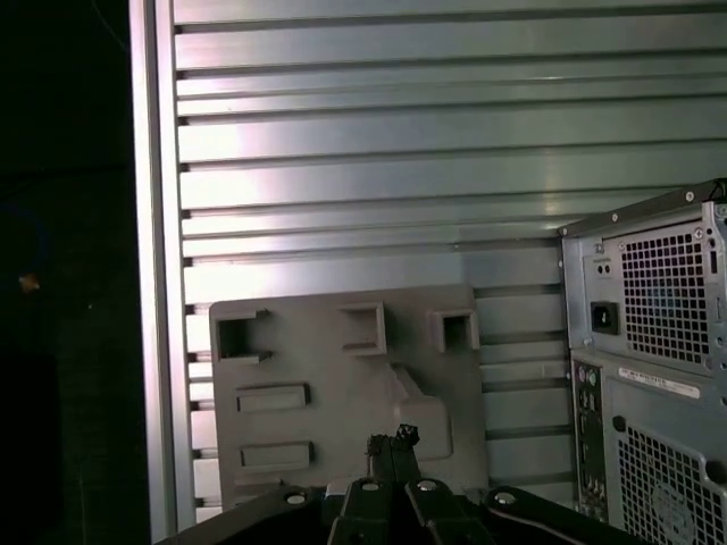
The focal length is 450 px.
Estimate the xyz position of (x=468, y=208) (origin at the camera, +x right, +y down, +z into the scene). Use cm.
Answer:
(9.0, -5.9, 38.0)

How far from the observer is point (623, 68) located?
38.7 centimetres

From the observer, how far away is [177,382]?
37.0cm

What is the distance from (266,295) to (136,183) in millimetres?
145

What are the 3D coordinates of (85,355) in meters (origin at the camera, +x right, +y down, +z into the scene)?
(-0.722, 0.202, 1.166)

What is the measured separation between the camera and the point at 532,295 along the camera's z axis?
0.38 metres

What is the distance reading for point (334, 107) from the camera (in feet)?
1.25

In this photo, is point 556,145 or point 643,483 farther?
point 556,145

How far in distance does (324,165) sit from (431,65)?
12.6 cm

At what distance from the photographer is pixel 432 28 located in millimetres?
384

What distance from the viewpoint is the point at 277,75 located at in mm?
381

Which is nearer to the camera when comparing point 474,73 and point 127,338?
point 474,73

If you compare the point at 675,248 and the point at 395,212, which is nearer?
the point at 675,248

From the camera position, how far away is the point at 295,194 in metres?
0.38

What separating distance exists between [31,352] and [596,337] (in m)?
1.34

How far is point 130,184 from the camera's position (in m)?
1.19

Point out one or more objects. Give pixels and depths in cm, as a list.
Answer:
- grey moulded tray (331, 387): 36.6 cm

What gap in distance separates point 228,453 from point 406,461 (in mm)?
263
